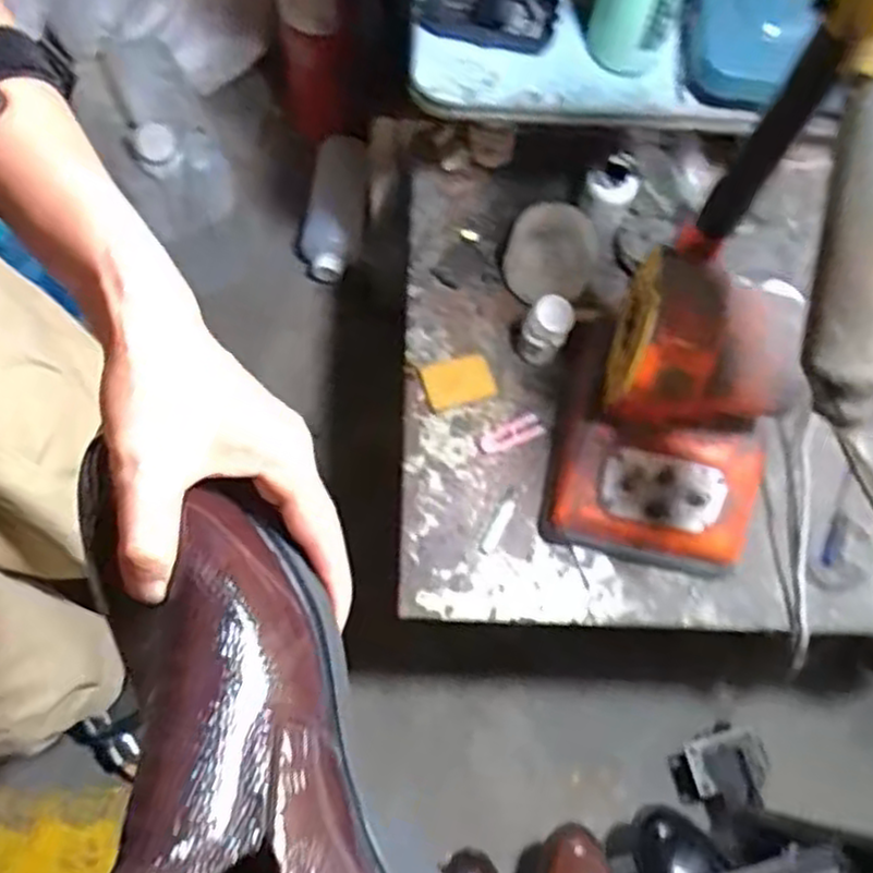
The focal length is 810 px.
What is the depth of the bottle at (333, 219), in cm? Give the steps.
Opposite edges: (352, 137), (320, 283)
Physical size ≈ 22.7 cm
Size in pixels = √((352 - 320)² + (283 - 137)²) = 149 px
Depth = focal length · physical size / size in pixels = 810 · 22.7 / 149 = 123.4 cm
